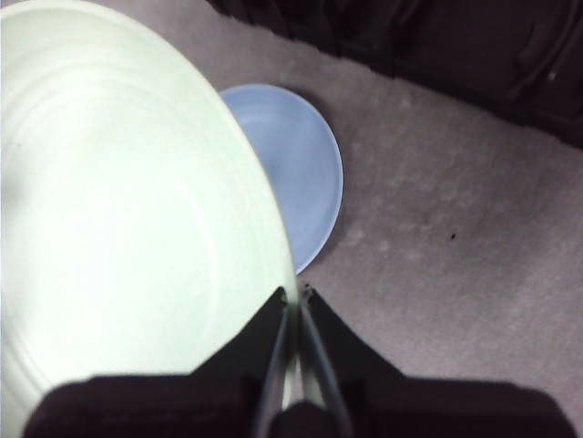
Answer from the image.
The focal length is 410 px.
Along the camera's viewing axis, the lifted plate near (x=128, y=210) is 0.18 metres out.
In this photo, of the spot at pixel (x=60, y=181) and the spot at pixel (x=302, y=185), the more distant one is the spot at pixel (x=302, y=185).
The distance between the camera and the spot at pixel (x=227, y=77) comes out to 0.44 metres.
